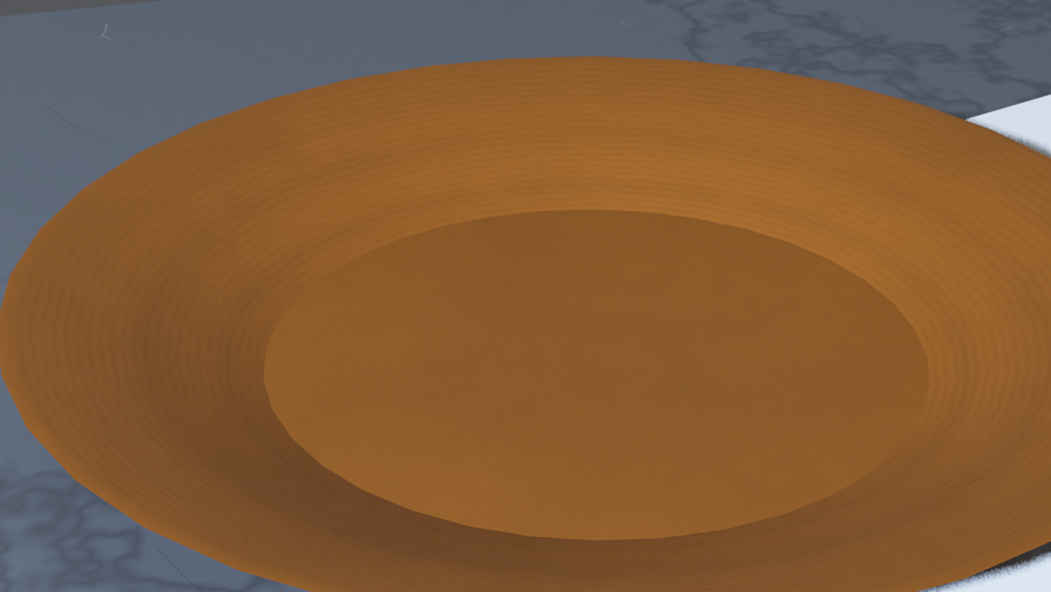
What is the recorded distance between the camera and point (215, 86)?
1.759 feet

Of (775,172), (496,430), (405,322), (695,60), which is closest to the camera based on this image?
(496,430)

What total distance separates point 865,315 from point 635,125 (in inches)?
3.07

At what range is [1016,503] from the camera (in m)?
0.353

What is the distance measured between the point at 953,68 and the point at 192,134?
0.185m

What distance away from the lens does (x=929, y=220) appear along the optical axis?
449mm

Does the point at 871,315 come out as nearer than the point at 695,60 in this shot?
Yes

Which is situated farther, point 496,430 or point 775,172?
point 775,172

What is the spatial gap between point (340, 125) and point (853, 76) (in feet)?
0.430

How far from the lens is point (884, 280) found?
440mm

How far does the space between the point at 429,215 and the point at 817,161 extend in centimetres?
7.9

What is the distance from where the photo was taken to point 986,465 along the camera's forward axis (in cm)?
37.1

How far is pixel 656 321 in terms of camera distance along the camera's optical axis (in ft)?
1.402

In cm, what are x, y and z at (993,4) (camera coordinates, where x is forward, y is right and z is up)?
(58.2, 11.6, 7.2)

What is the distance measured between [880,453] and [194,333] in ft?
0.399

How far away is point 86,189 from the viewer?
0.442 meters

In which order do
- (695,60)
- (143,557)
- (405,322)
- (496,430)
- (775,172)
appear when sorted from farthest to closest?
(695,60), (775,172), (405,322), (496,430), (143,557)

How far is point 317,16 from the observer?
1.885 feet

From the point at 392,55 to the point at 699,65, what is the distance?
8.9 centimetres

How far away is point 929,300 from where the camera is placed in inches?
16.93

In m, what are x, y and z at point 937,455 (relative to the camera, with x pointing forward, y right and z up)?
(0.380, 0.067, -0.026)

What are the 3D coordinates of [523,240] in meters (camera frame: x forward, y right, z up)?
(0.457, 0.000, 0.011)
